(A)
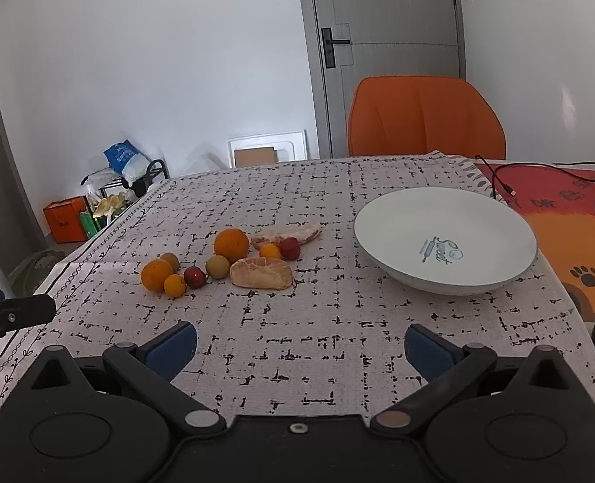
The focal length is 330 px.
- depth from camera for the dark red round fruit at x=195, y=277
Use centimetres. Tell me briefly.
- 33.9 cm, roughly.
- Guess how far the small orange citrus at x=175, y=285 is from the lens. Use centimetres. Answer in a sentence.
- The small orange citrus at x=175, y=285 sits about 33.0 cm away.
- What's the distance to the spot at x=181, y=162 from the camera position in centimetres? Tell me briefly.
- 196.1 cm from the camera.
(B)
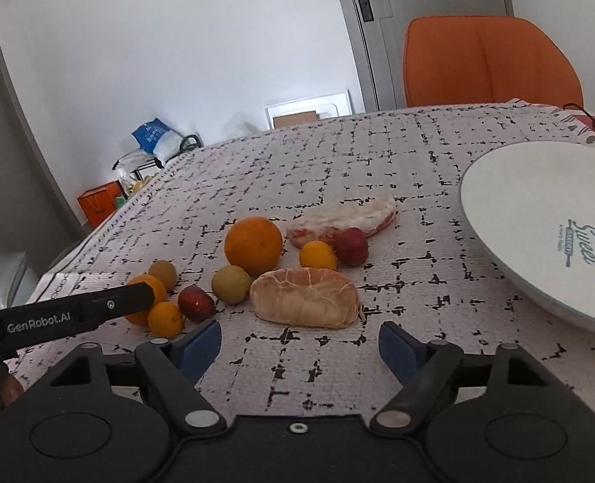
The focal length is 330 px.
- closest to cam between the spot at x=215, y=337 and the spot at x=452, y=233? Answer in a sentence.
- The spot at x=215, y=337 is nearer the lens.
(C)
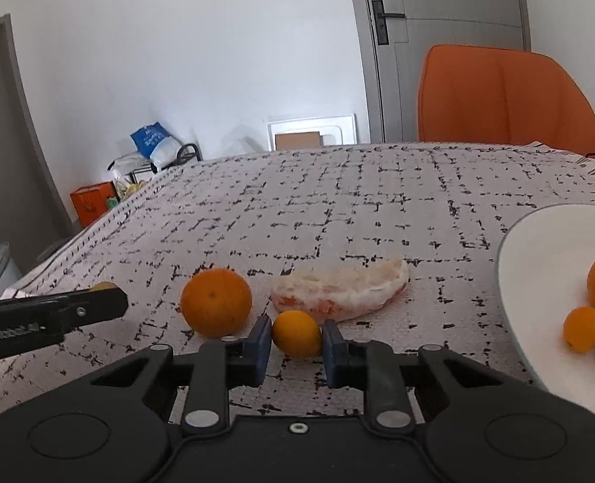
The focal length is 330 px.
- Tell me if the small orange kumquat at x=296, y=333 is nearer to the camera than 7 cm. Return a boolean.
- False
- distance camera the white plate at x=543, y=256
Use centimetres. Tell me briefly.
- 15.9 cm from the camera.
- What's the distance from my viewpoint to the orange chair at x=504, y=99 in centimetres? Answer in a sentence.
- It's roughly 56.9 cm from the lens.
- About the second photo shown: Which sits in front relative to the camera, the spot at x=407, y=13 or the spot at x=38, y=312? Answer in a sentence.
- That's the spot at x=38, y=312.
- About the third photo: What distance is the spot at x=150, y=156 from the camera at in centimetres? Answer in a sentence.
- The depth is 167.8 cm.
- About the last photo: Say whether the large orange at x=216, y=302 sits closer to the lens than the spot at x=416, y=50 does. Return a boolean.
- True
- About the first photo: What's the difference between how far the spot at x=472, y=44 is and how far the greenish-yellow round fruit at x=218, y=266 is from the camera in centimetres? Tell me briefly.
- Around 94.5 cm deeper.
